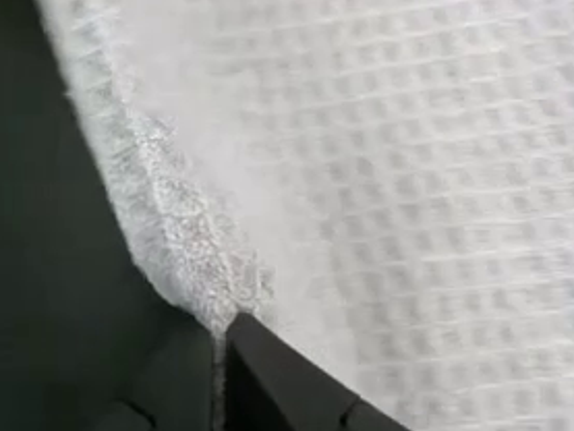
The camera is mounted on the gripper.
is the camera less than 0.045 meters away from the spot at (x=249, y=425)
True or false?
False
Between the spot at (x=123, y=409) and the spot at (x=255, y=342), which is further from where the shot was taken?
The spot at (x=255, y=342)
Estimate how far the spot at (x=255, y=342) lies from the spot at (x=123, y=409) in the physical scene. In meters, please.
0.026 meters
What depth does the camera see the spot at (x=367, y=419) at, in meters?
0.072 meters
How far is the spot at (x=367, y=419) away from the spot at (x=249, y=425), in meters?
0.017 meters
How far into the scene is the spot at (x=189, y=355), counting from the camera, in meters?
0.085 meters
